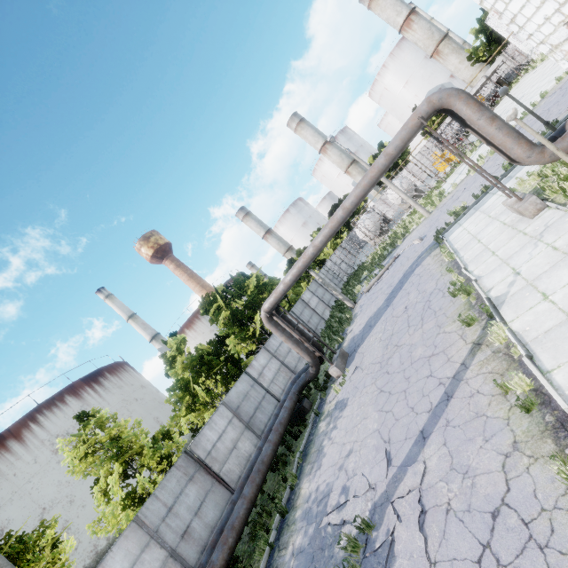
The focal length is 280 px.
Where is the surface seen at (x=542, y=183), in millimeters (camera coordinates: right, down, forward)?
(9529, -3710, 10461)

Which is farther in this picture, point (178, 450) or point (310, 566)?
point (178, 450)

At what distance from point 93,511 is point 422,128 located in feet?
259

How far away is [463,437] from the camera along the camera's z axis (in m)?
5.79

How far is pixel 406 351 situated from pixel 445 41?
96931 mm

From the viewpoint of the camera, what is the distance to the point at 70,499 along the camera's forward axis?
5456 cm

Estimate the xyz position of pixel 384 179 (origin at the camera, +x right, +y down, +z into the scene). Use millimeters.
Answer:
(8501, -8801, 23969)

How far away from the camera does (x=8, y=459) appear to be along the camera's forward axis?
178ft

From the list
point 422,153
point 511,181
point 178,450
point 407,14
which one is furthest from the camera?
point 407,14

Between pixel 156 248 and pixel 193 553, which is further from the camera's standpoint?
pixel 156 248

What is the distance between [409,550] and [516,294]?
6452mm

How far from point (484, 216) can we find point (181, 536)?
18.6 m

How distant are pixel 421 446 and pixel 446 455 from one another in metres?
0.81

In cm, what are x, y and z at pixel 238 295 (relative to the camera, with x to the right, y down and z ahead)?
(-390, 95, 2420)

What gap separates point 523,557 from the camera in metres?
3.74

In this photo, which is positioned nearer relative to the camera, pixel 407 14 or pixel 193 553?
pixel 193 553

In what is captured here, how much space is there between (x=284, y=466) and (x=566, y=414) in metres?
10.6

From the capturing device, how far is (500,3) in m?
5.79

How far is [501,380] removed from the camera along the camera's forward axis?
225 inches

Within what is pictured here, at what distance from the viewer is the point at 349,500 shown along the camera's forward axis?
7.31 metres

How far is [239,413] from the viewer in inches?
618

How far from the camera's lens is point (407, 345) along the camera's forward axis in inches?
420

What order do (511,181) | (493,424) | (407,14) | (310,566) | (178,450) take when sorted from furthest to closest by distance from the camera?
(407,14) > (178,450) > (511,181) > (310,566) > (493,424)
